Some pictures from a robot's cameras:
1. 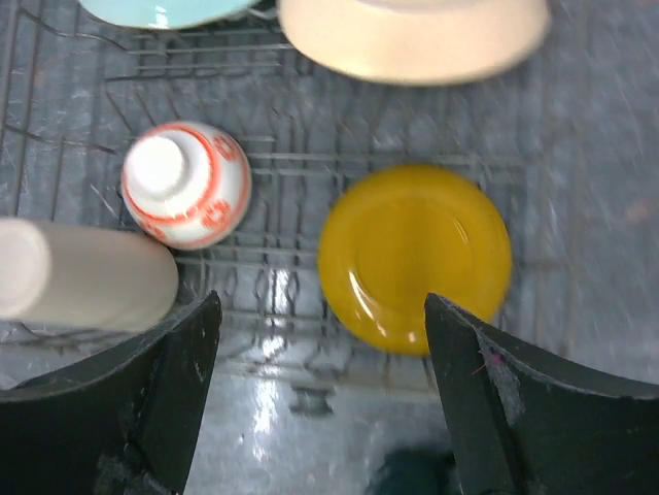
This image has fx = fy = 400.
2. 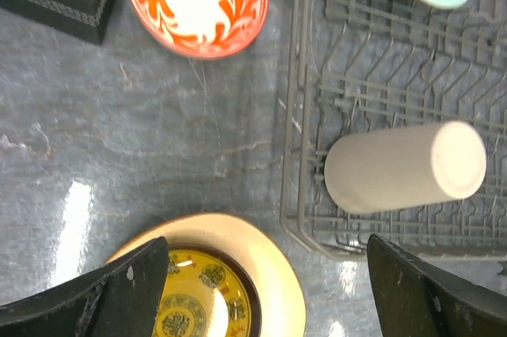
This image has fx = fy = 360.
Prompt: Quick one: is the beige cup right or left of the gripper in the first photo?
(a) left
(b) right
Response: a

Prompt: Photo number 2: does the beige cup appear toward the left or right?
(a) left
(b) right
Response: b

